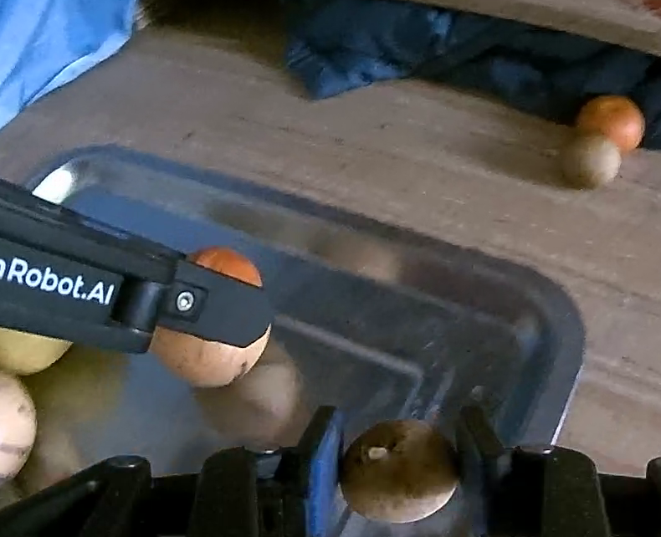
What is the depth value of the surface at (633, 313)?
22.4 cm
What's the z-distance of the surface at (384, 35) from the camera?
32.3 cm
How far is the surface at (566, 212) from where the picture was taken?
26.3 cm
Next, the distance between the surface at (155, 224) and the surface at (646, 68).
25.4 cm
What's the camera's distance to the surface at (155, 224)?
30.4 cm
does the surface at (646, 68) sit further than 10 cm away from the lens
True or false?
True
